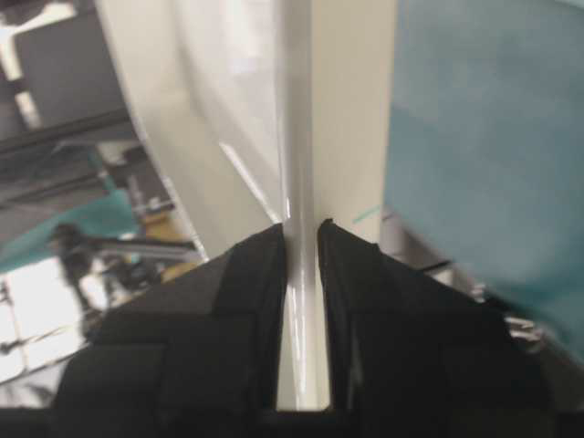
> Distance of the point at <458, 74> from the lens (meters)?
Approx. 0.509 m
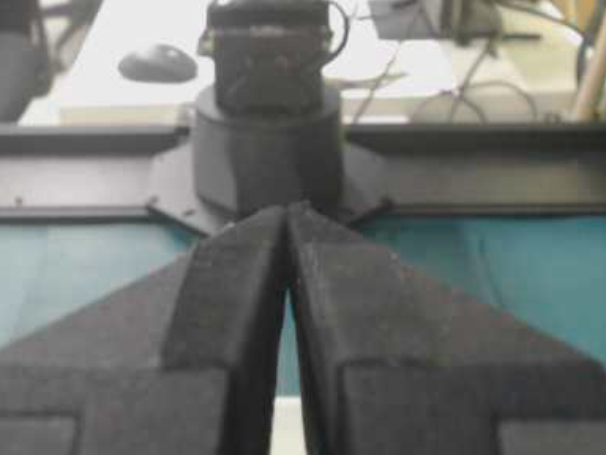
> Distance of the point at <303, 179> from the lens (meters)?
Approx. 0.802 m
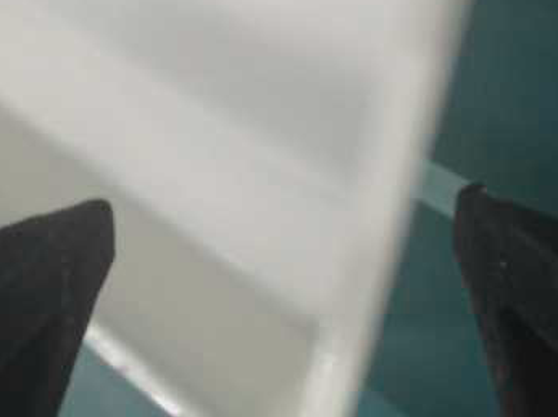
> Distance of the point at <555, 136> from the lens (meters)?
Approx. 0.227 m
